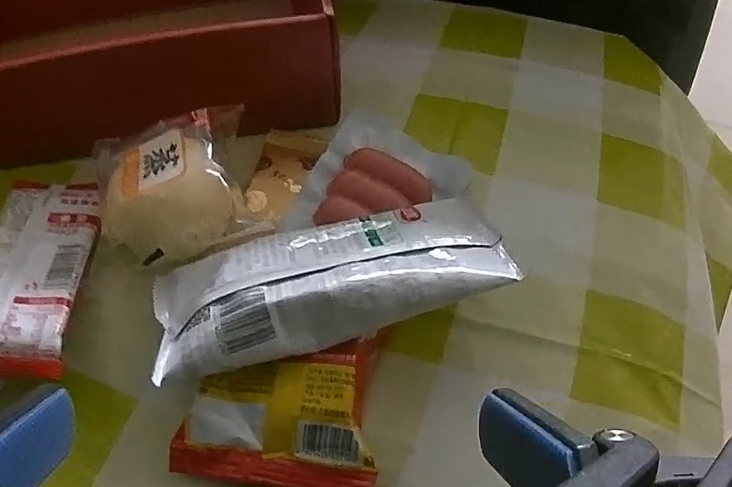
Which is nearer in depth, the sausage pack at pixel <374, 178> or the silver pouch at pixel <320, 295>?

The silver pouch.

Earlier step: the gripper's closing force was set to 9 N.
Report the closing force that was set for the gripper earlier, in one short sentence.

The gripper's closing force was set to 9 N.

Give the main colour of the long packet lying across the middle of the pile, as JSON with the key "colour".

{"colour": "silver"}

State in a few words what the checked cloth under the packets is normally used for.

Covering a table

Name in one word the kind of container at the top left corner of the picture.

Box

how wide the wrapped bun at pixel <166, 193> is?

2.4 inches.

